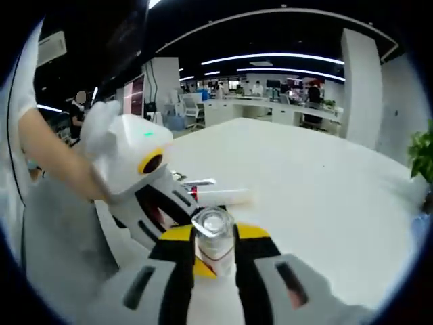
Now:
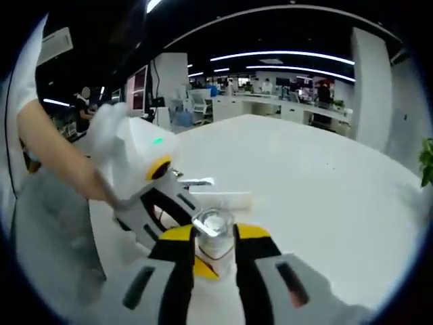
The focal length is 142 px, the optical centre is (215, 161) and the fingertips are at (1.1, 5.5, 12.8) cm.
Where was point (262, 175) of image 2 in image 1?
[258, 174]
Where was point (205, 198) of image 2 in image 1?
[203, 196]
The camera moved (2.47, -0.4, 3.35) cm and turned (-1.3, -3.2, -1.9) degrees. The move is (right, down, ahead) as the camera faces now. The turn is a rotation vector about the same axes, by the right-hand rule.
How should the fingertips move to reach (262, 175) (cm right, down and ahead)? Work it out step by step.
Same point in image 1: (258, 174)
Lens distortion: small
With the camera's turn undone = (258, 174) rotated by (1.3, 3.2, 1.9) degrees = (266, 173)
Disparity in x = 266 − 262 = 4 px, too small to triangulate
Depth ≈ 35.7 cm
Right of the camera ≈ 12.3 cm
Down from the camera ≈ 3.6 cm
From the fingertips = (right, down, depth) − fingertips = (12.3, 3.6, 35.7) − (1.1, 5.5, 12.8) = (11.2, -1.9, 22.9) cm
Between the fingers? no
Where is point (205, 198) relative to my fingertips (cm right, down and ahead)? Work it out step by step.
Same point in image 1: (203, 196)
Lens distortion: small
With the camera's turn undone = (203, 196) rotated by (1.3, 3.2, 1.9) degrees = (210, 192)
Disparity in y = 192 − 198 = -6 px, too small to triangulate
Depth ≈ 25.1 cm
Right of the camera = (x − centre x) × depth ÷ focal length = (205 − 215) × 25.1 ÷ 142 = -1.8 cm
Down from the camera = (y − centre y) × depth ÷ focal length = (198 − 161) × 25.1 ÷ 142 = 6.5 cm
From the fingertips = (right, down, depth) − fingertips = (-1.8, 6.5, 25.1) − (1.1, 5.5, 12.8) = (-2.9, 1.0, 12.3) cm
Between the fingers? no
